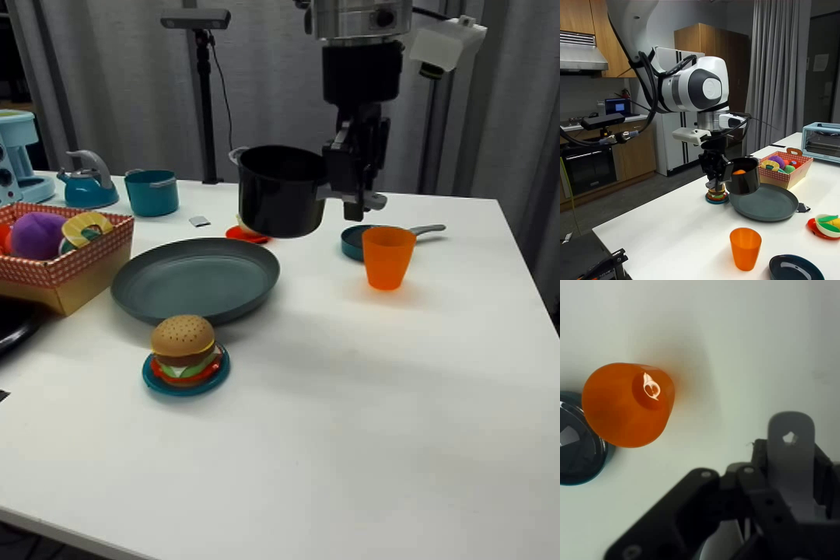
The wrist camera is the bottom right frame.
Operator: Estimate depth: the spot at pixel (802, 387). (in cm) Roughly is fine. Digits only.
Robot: 31
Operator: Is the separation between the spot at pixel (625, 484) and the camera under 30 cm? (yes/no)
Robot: no
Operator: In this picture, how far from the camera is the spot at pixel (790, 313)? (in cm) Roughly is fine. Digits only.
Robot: 29
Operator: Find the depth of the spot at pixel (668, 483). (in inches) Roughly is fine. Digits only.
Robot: 15
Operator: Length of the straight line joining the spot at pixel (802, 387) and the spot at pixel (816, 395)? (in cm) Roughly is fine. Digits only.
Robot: 2
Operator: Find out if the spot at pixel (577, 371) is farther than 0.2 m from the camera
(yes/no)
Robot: yes
